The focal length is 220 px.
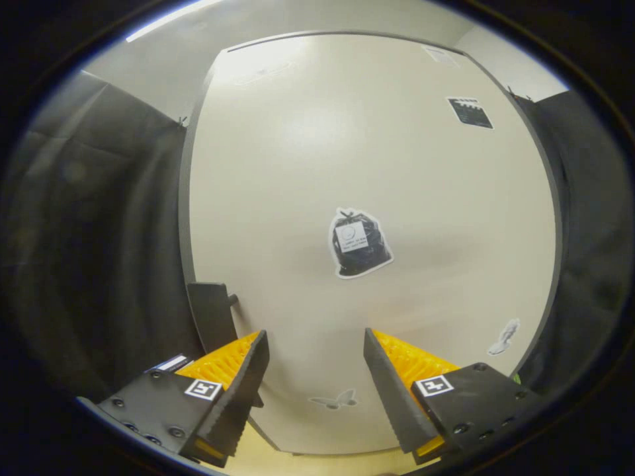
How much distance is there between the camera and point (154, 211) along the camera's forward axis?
628 mm

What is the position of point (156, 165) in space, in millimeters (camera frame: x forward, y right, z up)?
(630, -631, 334)

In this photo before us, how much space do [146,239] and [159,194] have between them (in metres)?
0.207

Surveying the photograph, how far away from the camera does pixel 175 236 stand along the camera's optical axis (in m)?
0.712

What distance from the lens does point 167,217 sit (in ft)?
2.236

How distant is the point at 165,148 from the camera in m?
0.675

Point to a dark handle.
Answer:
(212, 314)

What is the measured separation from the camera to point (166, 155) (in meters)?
0.682

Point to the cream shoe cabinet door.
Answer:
(368, 165)

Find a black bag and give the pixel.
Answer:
(360, 242)

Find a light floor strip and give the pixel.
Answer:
[288,463]

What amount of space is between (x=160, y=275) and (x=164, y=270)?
0.094 feet

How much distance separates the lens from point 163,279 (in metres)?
0.627

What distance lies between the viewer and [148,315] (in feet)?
1.760

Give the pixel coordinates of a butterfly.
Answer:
[340,400]

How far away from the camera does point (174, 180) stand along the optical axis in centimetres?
73.2

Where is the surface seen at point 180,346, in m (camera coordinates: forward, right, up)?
(0.601, -0.528, -0.467)
